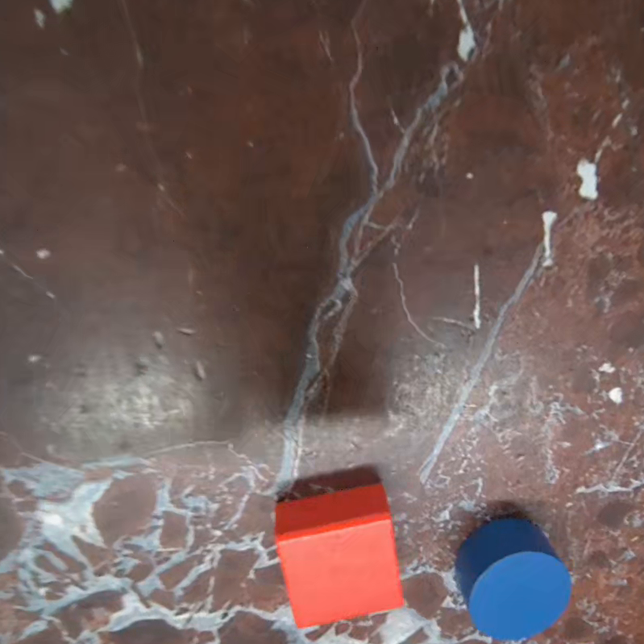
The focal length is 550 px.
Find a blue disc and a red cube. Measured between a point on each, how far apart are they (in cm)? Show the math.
Blue disc: at (516, 581), depth ≈ 15.3 cm
Red cube: at (333, 530), depth ≈ 13.9 cm
Offset across the image ≈ 5.3 cm
Depth offset = 15.3 - 13.9 = 1.4 cm
Distance = √(offset across the image² + depth offset²) = √(5.3² + 1.4²) = 5.5 cm
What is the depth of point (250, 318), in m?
0.13
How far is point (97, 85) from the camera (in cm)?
11.0
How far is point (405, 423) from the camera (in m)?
0.15
